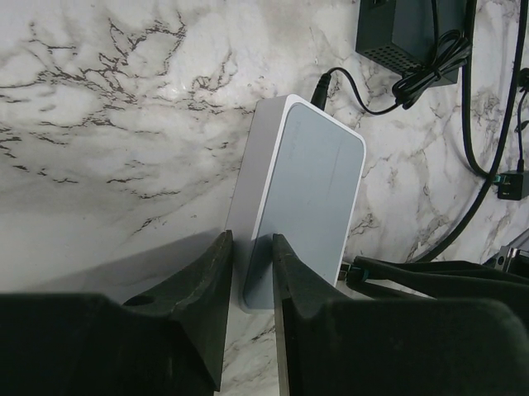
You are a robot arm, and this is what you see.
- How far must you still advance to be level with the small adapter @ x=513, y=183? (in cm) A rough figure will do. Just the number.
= 20
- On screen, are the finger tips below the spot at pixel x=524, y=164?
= yes
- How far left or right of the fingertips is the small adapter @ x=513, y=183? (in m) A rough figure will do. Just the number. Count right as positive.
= +0.33
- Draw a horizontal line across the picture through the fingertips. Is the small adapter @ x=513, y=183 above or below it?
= above
